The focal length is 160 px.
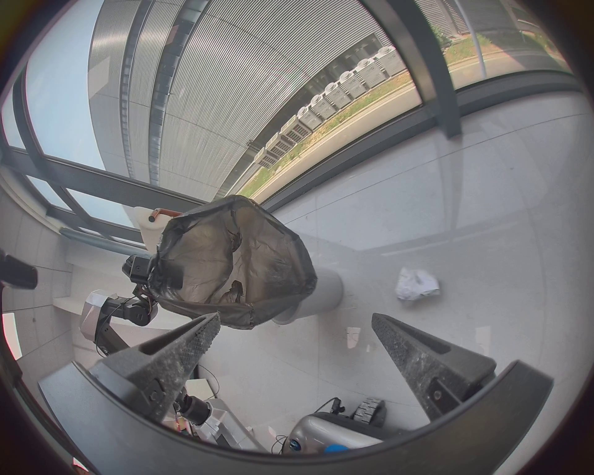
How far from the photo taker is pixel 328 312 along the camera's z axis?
614mm

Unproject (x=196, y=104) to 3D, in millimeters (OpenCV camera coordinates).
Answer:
(-422, -569, 489)

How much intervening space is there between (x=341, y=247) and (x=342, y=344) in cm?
37.9

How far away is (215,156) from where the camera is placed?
786 millimetres

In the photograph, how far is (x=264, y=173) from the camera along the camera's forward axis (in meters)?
0.935

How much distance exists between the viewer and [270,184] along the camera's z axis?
959 millimetres

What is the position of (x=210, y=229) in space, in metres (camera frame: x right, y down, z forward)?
(-0.156, -0.016, 0.270)

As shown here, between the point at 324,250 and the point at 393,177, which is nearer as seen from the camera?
the point at 393,177

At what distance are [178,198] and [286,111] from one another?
921 millimetres

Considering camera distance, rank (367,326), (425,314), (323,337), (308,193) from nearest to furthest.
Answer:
(425,314)
(367,326)
(323,337)
(308,193)

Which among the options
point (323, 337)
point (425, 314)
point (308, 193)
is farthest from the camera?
point (308, 193)

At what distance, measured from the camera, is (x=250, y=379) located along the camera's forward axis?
36.28 inches

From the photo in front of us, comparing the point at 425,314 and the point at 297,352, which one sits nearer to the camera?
the point at 425,314

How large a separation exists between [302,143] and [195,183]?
0.791 metres

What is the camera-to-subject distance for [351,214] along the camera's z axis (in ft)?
2.072

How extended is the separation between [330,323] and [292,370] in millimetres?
372

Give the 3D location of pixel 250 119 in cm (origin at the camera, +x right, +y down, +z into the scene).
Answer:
(-20.0, -51.5, 59.0)

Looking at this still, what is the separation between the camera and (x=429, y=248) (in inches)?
15.34

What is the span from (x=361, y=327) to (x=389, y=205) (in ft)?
1.434

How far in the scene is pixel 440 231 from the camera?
373 mm

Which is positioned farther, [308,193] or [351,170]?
[308,193]

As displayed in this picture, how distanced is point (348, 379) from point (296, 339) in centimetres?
31.2

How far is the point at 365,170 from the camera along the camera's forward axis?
0.618 meters
